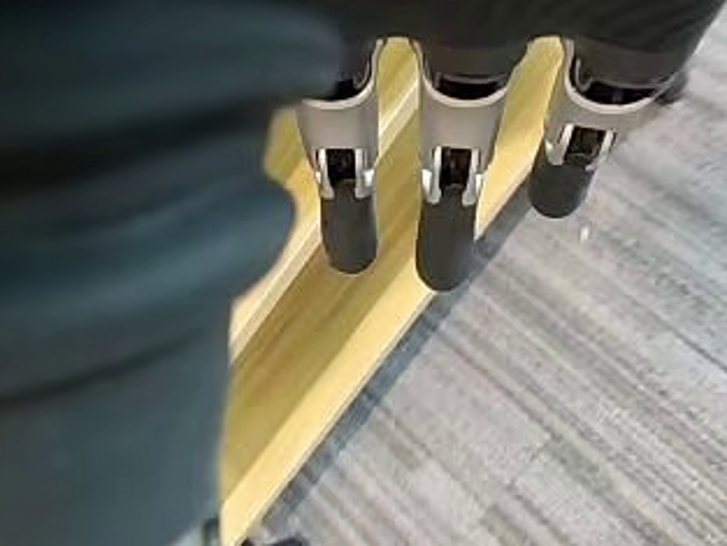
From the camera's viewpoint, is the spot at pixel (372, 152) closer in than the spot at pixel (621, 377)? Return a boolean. true
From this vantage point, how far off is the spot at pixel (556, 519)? 55.7 cm
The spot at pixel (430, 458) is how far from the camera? 61.5 cm
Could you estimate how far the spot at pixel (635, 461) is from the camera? 53.9 cm
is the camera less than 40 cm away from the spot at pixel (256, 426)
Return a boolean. false
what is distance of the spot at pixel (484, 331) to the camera 61.1 cm
